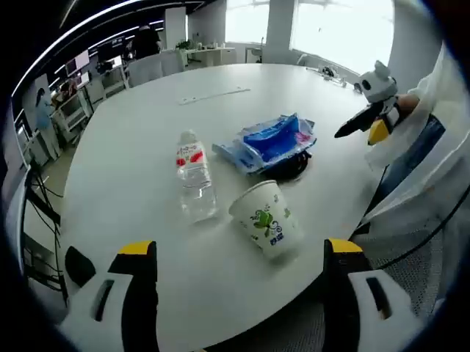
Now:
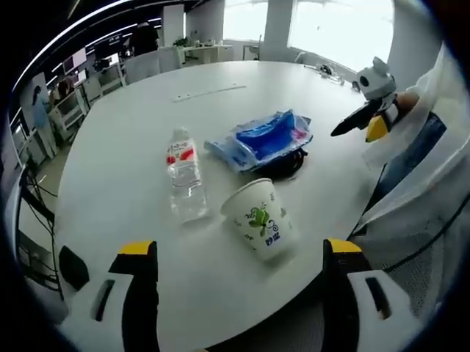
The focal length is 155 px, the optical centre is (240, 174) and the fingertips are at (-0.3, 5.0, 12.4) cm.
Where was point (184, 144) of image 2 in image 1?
[193, 147]
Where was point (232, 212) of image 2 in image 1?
[239, 212]
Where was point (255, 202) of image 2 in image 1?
[261, 203]
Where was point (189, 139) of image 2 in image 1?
[198, 142]
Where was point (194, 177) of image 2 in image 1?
[204, 178]
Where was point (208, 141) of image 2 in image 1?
[215, 144]
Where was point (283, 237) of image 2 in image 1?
[286, 237]
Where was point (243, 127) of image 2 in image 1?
[249, 131]
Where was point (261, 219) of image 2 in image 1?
[264, 220]
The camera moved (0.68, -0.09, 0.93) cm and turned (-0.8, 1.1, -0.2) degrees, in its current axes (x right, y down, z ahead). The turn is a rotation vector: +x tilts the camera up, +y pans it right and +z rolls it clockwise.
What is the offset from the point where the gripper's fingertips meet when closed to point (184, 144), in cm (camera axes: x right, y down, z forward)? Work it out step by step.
Match in image 1: (193, 147)
Lens distortion: small
Corrected for the turn = (193, 147) rotated by (0.8, -1.1, 0.2) degrees = (190, 144)
Shift in x = 190 − 184 = 6 px, too small to triangulate
Depth ≈ 22.5 cm
Right of the camera ≈ -8.6 cm
Down from the camera ≈ -4.6 cm
From the fingertips = (right, down, depth) − fingertips = (-8.6, -4.6, 22.5) − (-0.3, 5.0, 12.4) = (-8.3, -9.6, 10.1) cm
If I closed now, would that point be between the fingertips? no
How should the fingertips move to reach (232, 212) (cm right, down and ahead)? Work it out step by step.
Match in image 1: (239, 212)
Lens distortion: small
Corrected for the turn = (239, 212) rotated by (0.8, -1.1, 0.2) degrees = (236, 210)
Shift in x = 236 − 232 = 4 px, too small to triangulate
Depth ≈ 16.7 cm
Right of the camera = (x − centre x) × depth / focal length = (232 − 240) × 16.7 / 155 = -0.9 cm
Down from the camera = (y − centre y) × depth / focal length = (212 − 174) × 16.7 / 155 = 4.1 cm
From the fingertips = (right, down, depth) − fingertips = (-0.9, 4.1, 16.7) − (-0.3, 5.0, 12.4) = (-0.6, -0.9, 4.3) cm
If I closed now, would that point be between the fingertips? no
